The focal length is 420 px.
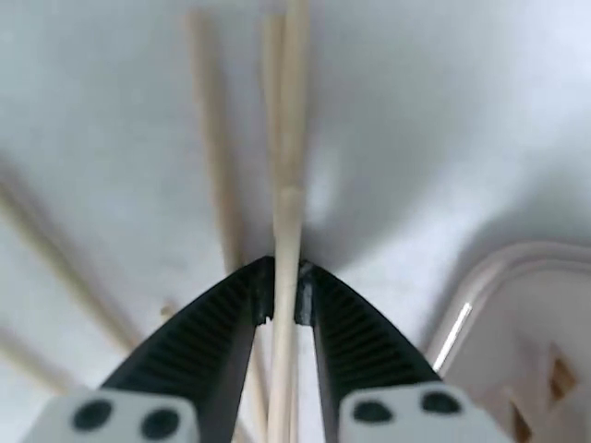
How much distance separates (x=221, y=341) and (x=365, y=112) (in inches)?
2.57

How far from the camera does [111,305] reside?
13.8cm

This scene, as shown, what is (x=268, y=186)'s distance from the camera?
0.12m

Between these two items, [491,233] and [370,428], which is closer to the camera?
[370,428]

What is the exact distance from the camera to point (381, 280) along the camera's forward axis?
0.13 meters

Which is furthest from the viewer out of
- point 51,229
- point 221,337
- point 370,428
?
point 51,229

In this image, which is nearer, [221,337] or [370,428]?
[370,428]

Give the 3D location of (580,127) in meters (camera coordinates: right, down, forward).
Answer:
(0.070, -0.021, 0.102)

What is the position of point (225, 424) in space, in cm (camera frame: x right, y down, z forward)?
(-1.5, 4.7, 9.6)

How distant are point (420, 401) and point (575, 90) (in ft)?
0.26

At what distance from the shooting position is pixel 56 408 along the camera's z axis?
0.08 m

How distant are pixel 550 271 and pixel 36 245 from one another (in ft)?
0.49

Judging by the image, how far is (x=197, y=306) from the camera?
109 mm

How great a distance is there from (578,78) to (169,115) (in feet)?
0.32

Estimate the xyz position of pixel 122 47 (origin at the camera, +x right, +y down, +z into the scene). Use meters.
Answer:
(-0.039, -0.039, 0.099)

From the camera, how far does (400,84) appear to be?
9.9 cm

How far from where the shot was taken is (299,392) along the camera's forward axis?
0.16 meters

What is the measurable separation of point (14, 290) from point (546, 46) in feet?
0.54

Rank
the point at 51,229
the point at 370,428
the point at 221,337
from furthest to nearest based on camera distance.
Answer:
1. the point at 51,229
2. the point at 221,337
3. the point at 370,428

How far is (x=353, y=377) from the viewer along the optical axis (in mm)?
88

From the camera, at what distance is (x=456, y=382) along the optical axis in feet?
0.46

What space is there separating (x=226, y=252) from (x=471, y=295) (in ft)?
0.25

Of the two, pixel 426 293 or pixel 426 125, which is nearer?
pixel 426 125
